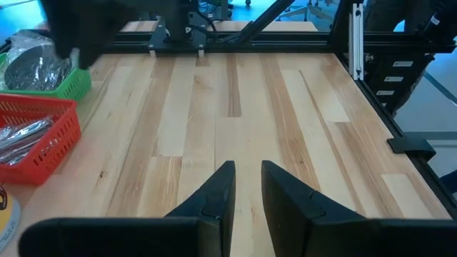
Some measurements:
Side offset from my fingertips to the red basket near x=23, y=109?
30.9 cm to the left
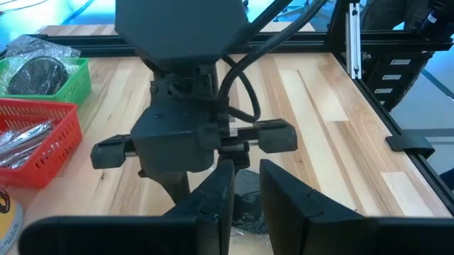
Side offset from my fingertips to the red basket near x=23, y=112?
31.2 cm to the left
